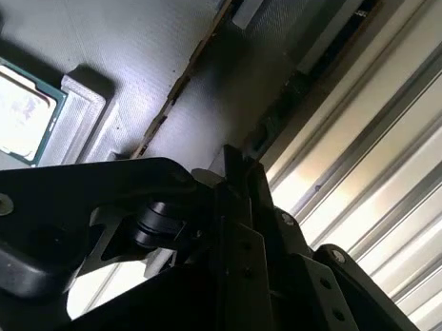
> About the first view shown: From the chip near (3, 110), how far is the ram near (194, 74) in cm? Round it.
The segment joining the chip near (3, 110) and the ram near (194, 74) has a length of 7 cm.
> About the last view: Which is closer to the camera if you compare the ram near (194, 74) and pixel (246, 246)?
For the ram near (194, 74) versus pixel (246, 246), closer to the camera is pixel (246, 246).
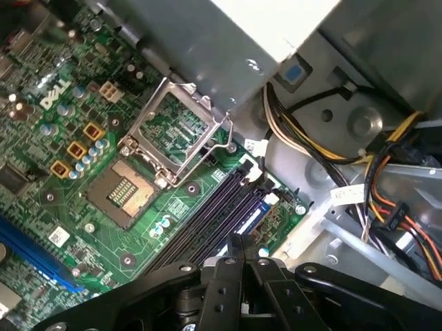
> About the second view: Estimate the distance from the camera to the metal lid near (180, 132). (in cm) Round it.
From where the picture was taken, the metal lid near (180, 132) is about 20 cm away.
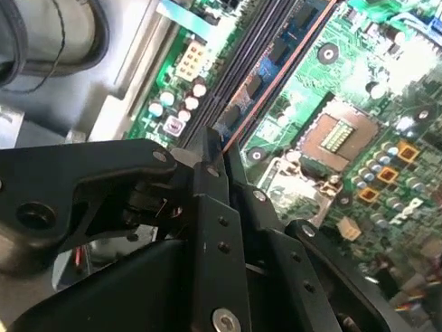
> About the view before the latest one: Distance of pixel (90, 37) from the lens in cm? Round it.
In camera coordinates, pixel (90, 37) has a depth of 19 cm.
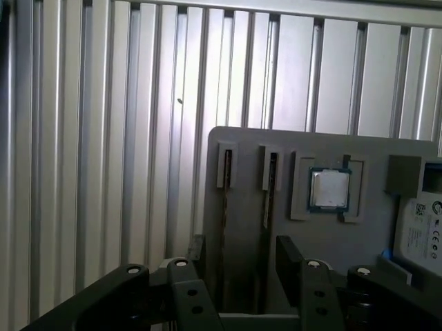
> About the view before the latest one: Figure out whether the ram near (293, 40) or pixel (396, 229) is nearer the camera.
Comparing pixel (396, 229) with the ram near (293, 40), the nearer to the camera is the ram near (293, 40).
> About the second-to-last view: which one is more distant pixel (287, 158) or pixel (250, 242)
Of the pair pixel (287, 158) and pixel (250, 242), the one farther out is pixel (287, 158).
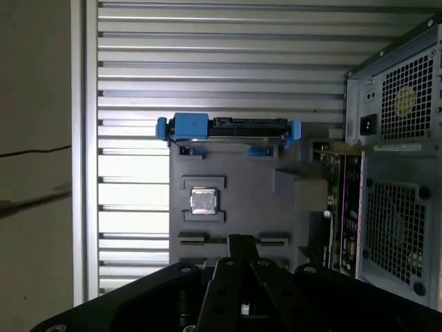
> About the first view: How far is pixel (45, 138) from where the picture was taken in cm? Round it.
The camera sees pixel (45, 138) at a depth of 15 cm.
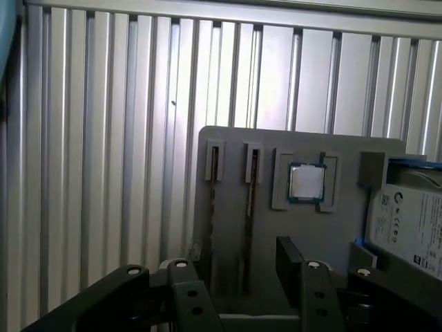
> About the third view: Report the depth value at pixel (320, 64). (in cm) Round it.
Pixel (320, 64) sits 21 cm from the camera.
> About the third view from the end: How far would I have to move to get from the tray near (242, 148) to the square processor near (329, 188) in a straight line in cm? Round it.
The estimated distance from the square processor near (329, 188) to the tray near (242, 148) is 8 cm.
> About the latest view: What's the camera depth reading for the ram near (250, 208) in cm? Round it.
The camera sees the ram near (250, 208) at a depth of 26 cm.
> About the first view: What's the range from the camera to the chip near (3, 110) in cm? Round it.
The chip near (3, 110) has a depth from the camera of 14 cm.
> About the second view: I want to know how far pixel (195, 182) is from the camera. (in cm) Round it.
The depth of pixel (195, 182) is 21 cm.
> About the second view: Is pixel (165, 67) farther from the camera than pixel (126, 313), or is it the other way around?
From the camera's viewpoint, the farther of pixel (165, 67) and pixel (126, 313) is pixel (165, 67).
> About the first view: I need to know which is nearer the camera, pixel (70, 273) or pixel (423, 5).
Of pixel (423, 5) and pixel (70, 273), the one nearer the lens is pixel (70, 273).
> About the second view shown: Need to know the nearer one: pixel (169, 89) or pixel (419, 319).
Comparing pixel (169, 89) with pixel (419, 319), the nearer to the camera is pixel (419, 319).
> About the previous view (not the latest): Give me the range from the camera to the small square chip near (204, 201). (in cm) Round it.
The distance between the camera and the small square chip near (204, 201) comes out to 36 cm.
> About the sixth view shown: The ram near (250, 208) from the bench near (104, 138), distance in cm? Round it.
Between the ram near (250, 208) and the bench near (104, 138), the distance is 16 cm.
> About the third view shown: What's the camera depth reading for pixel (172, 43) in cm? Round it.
The range from the camera to pixel (172, 43) is 20 cm.
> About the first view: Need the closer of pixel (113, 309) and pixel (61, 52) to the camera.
Between pixel (113, 309) and pixel (61, 52), the one that comes first in depth is pixel (113, 309).
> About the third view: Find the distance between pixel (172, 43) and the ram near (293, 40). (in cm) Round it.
The vector from pixel (172, 43) to the ram near (293, 40) has a length of 8 cm.
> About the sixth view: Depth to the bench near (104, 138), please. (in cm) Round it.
As far as I can tell, the bench near (104, 138) is 26 cm from the camera.
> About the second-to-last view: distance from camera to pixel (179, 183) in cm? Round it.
Measured from the camera, pixel (179, 183) is 36 cm away.
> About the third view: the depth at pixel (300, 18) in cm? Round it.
The estimated depth of pixel (300, 18) from the camera is 15 cm.
